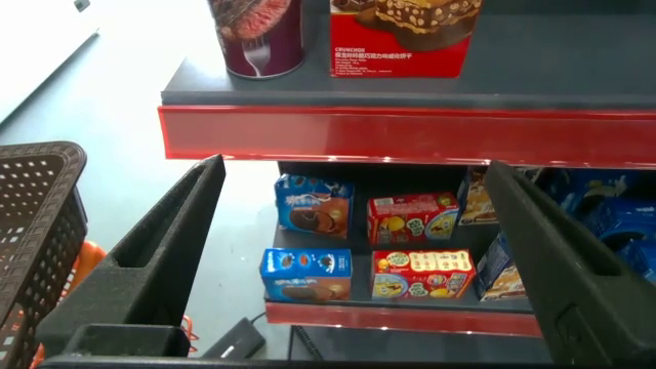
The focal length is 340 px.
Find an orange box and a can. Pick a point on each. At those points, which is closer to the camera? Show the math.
Orange box: pixel (413, 273), depth ~ 49.5 cm
Can: pixel (258, 24), depth ~ 22.7 cm
Compare the depths: 22.7 < 49.5
Answer: can
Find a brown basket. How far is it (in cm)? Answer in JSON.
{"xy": [42, 210], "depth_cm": 26.8}
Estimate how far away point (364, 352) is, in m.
0.895
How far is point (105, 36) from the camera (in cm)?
254.4
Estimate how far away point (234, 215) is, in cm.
140.9
